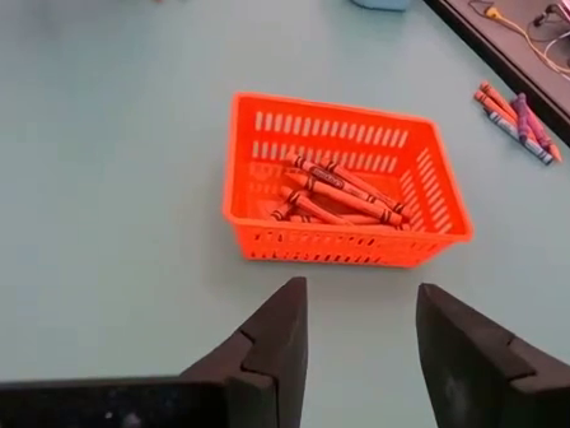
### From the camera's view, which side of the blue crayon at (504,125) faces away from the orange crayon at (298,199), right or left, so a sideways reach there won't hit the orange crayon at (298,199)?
right

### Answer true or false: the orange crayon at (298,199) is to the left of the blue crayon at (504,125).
true

